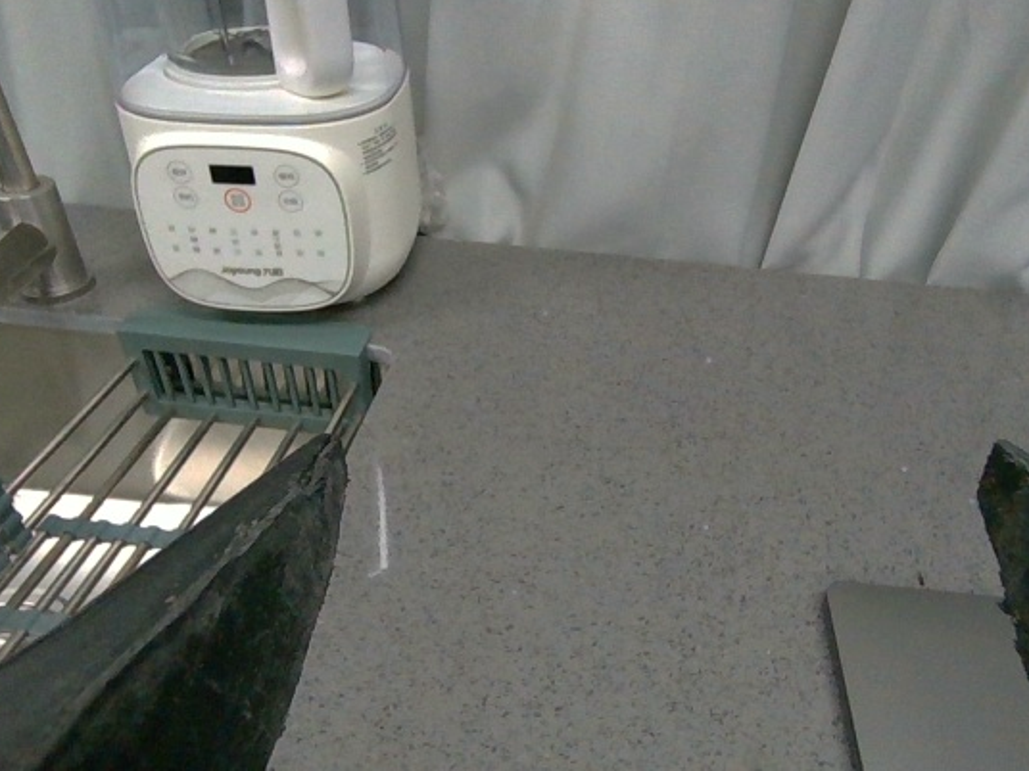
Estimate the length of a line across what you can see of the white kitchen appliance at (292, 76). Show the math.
Real size ≈ 20.2 cm
Opposite edges: (118, 108), (401, 57)
Size in the image = √((401 − 118)² + (108 − 57)²) = 288 px
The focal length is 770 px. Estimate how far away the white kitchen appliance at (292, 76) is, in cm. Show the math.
Distance from the camera = focal length × real size / size in the image = 770 × 20.2 / 288 = 54.0 cm
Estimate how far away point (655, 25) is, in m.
0.614
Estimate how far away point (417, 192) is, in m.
0.657
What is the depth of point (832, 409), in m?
0.560
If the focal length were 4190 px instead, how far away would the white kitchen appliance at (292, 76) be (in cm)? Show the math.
Distance from the camera = focal length × real size / size in the image = 4190 × 20.2 / 288 = 293.9 cm
